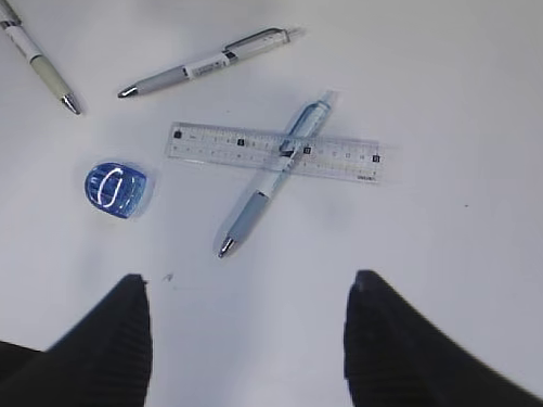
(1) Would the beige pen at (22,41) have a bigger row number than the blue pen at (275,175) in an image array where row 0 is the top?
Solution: no
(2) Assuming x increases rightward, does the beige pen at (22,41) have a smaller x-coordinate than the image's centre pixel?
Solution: yes
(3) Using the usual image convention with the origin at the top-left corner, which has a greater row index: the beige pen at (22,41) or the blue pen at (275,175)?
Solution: the blue pen
